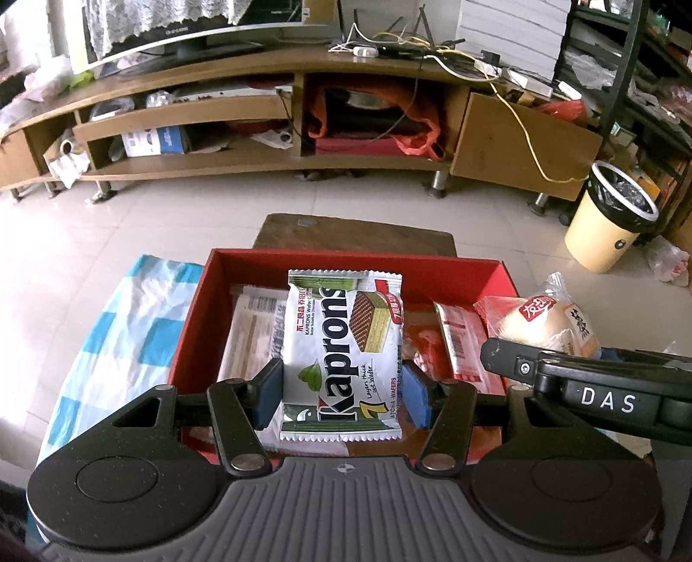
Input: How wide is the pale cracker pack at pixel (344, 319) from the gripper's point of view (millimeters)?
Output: 54 mm
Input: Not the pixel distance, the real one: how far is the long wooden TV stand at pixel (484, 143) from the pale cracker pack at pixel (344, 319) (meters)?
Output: 0.757 m
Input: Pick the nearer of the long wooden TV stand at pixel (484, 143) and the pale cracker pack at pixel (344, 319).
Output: the pale cracker pack
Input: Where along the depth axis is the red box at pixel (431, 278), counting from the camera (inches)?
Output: 12.2 in
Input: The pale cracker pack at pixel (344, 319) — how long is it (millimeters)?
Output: 81 mm
